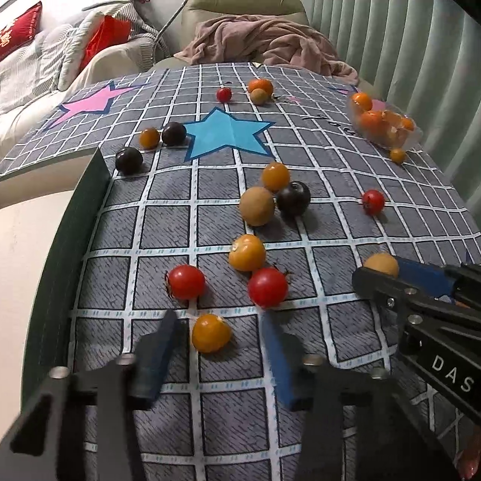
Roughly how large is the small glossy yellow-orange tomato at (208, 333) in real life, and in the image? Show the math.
Actual span ≈ 2.0 cm
Endpoints: (196, 321), (223, 348)
Span in the image = √((223 - 196)² + (348 - 321)²) = 38 px
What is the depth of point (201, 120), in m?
0.250
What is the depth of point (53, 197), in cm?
17.9
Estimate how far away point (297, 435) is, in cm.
9.0
